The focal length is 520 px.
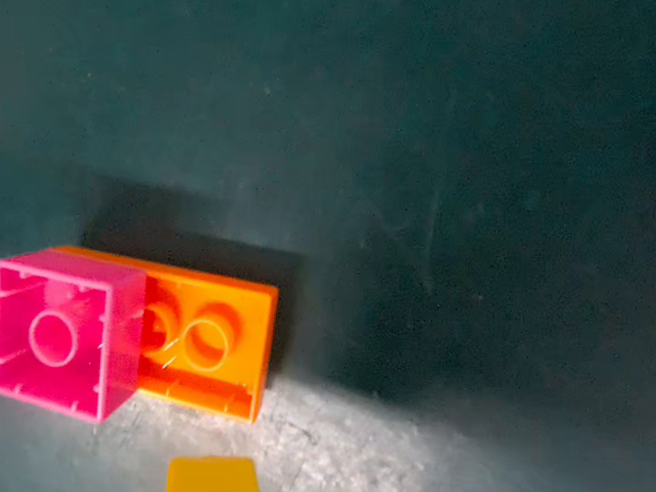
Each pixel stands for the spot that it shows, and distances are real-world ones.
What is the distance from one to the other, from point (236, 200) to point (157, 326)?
38mm

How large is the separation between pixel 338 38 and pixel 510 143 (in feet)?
0.150

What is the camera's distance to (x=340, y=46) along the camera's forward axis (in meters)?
0.133

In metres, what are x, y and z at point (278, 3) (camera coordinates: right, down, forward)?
(-0.014, -0.056, 0.133)

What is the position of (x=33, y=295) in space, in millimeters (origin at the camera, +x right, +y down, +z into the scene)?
(-72, 11, 113)

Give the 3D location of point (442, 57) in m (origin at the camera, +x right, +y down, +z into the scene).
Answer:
(0.024, -0.040, 0.132)

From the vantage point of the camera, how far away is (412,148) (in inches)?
5.30

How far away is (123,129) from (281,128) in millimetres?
45

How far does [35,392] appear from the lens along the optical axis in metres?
0.108

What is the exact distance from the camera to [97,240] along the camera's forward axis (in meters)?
0.143

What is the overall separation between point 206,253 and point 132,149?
35mm

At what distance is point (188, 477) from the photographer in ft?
0.275

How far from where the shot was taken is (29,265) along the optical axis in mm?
109

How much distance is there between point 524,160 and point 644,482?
74 mm

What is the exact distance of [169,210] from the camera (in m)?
0.140

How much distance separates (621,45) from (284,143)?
7.3 cm

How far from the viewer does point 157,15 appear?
0.135 m

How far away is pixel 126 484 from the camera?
15.0cm

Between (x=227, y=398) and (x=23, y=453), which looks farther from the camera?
(x=23, y=453)

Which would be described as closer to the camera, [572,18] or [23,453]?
[572,18]
